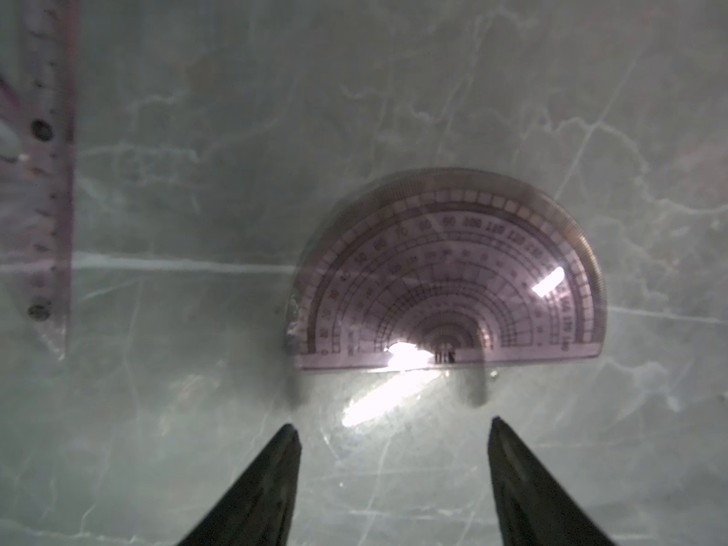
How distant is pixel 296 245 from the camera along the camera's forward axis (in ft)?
0.291

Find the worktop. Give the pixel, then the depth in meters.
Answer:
(645,141), 0.073 meters

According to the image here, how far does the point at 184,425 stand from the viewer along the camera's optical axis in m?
0.113

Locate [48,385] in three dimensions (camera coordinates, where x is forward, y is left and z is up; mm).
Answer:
(110, 104, -34)

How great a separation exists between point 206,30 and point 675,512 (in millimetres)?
222

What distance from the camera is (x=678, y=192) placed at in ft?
0.251

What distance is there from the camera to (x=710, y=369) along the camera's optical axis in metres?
0.094

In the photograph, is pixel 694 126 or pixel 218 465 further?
pixel 218 465

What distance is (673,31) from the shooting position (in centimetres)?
6.5

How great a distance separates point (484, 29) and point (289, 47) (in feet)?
0.151

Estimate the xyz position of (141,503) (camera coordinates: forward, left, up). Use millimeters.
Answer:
(128, 86, -84)

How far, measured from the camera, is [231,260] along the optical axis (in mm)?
91

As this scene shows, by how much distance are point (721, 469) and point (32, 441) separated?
254 millimetres

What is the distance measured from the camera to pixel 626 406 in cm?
10.1

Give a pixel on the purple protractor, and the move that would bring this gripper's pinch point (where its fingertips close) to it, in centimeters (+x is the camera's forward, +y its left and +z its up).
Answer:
[447, 284], offset (-0.6, -1.7, 4.5)

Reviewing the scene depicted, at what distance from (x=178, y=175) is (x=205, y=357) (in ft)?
0.175

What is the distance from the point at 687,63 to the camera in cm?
6.7

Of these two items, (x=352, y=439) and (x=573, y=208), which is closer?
(x=573, y=208)
